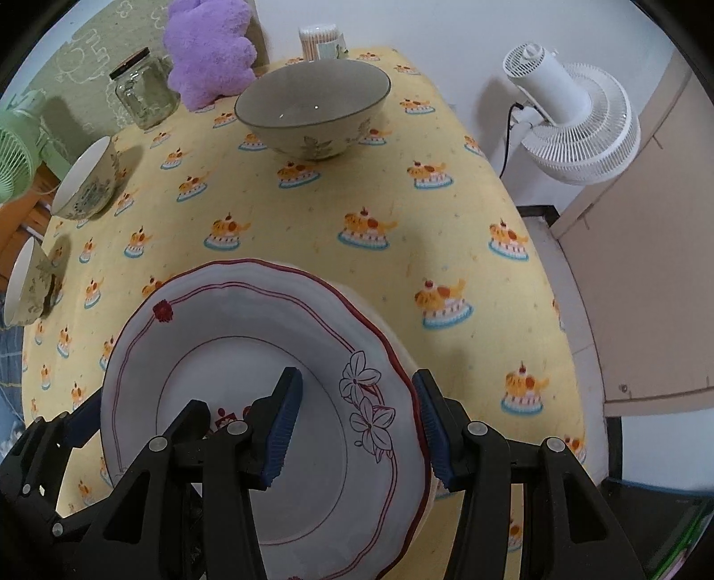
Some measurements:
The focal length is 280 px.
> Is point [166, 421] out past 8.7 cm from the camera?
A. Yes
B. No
A. Yes
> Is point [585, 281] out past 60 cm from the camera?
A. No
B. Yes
B. Yes
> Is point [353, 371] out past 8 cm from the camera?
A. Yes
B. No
A. Yes
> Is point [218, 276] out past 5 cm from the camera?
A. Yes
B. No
A. Yes
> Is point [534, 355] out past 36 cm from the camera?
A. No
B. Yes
A. No
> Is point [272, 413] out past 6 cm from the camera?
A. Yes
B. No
A. Yes
